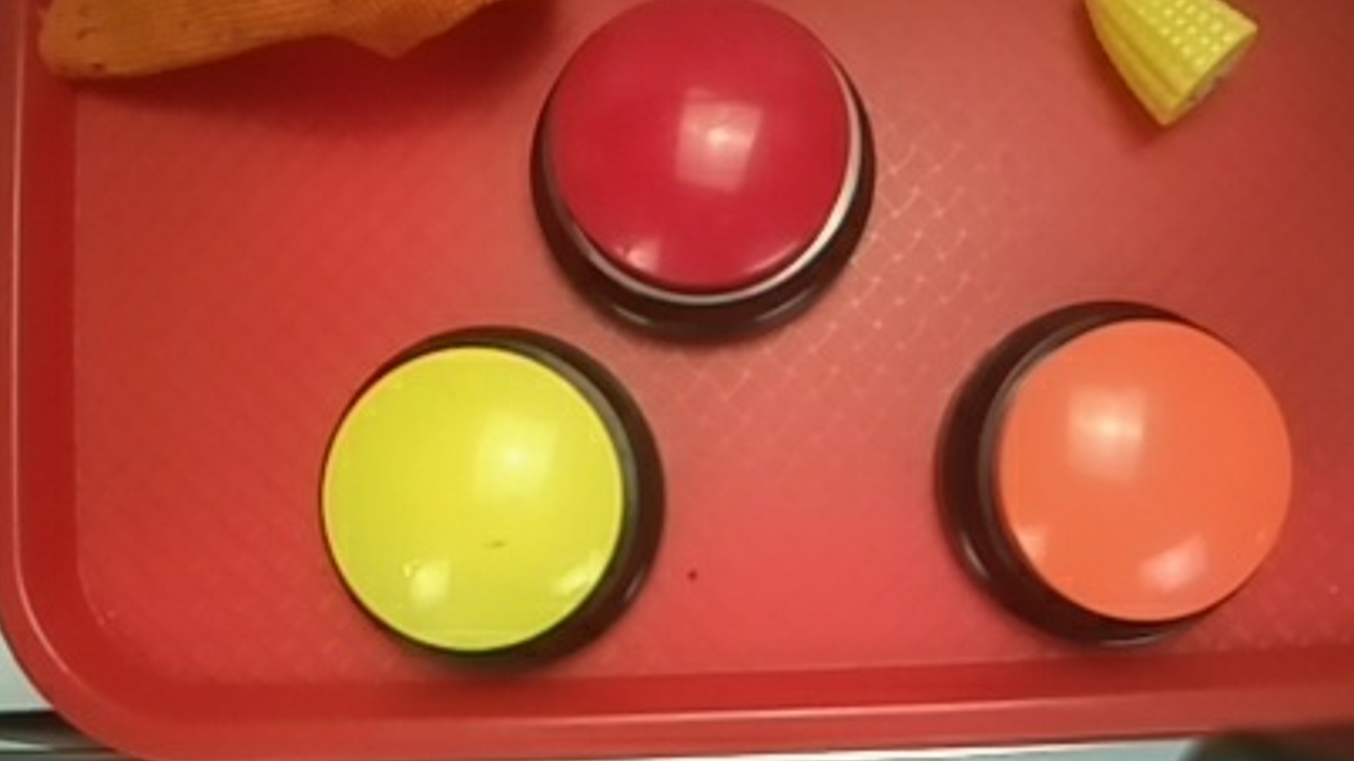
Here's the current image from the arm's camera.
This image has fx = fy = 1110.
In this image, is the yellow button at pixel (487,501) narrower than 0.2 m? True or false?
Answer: true
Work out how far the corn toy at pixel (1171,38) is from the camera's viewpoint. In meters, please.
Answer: 0.263
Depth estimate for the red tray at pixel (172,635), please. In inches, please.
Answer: 11.0
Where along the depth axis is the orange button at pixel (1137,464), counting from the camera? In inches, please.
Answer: 9.9
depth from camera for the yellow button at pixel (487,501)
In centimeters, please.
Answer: 24.6
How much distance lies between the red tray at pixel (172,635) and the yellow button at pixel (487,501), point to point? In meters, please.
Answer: 0.101
